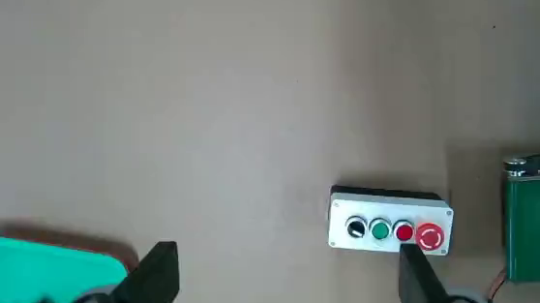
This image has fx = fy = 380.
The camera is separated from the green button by 20.3 inches.
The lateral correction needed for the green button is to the right.
